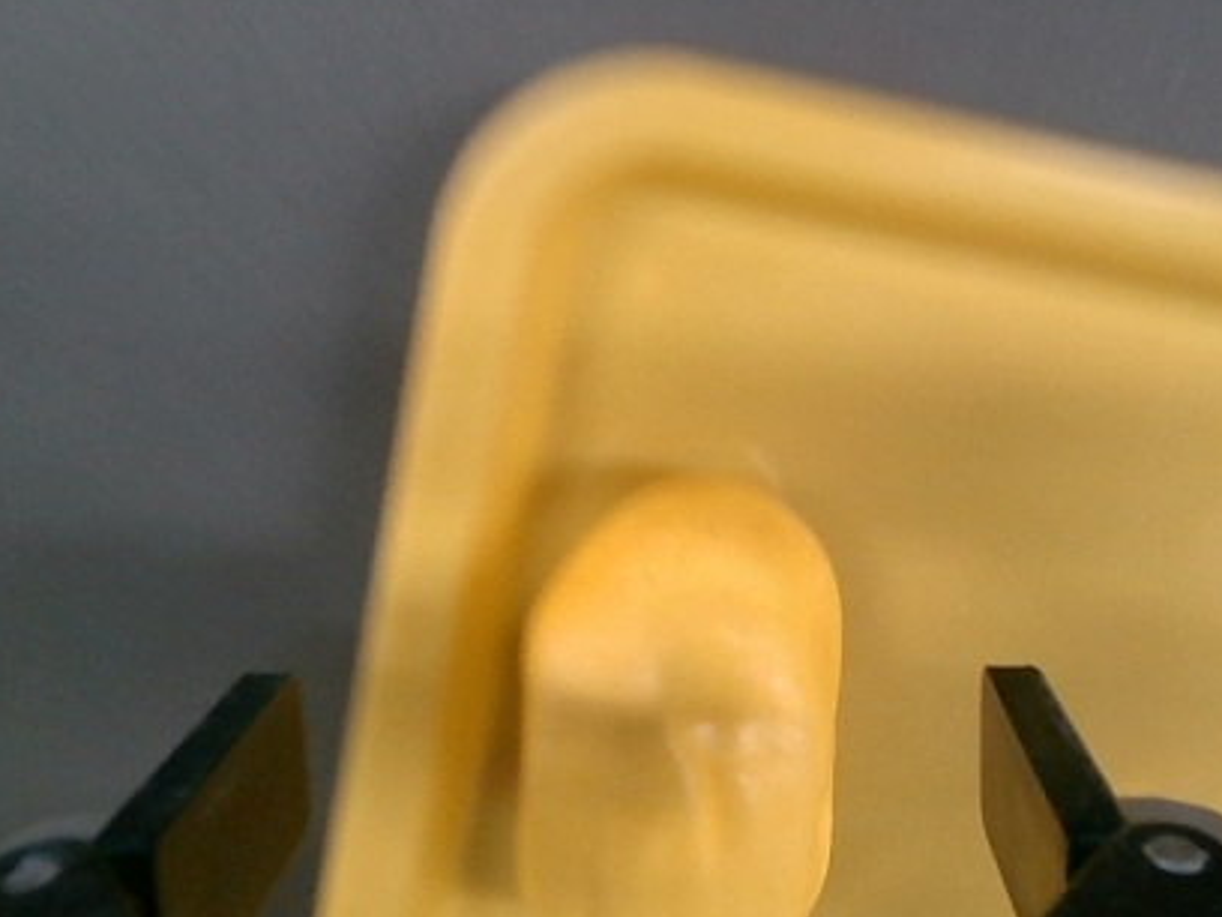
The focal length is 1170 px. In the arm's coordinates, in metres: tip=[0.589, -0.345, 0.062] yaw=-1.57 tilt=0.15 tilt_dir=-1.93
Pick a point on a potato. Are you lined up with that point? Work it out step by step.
Potato: at (681, 732)
Where the gripper would land: (637, 684)
Error right in the picture ≈ 0.006 m
Error up in the picture ≈ -0.007 m
Picture right, in the arm's axes = (cos(yaw), sin(yaw)) = (cos(-1.57), sin(-1.57)) = (0.001, -1.000)
Picture up, in the arm's axes = (-sin(yaw), cos(yaw)) = (1.000, 0.001)
Move = error right · picture right + error up · picture up = 0.006 · (0.001, -1.000) + (-0.007) · (1.000, 0.001) = (-0.007, -0.006) m
Target = tip + move = (0.589, -0.345) + (-0.007, -0.006) = (0.582, -0.351) m
Length of the move = √((-0.007)² + (-0.006)²) = 0.009 m
Lined up (within 0.02 m)? 0.009 < 0.02, so yes
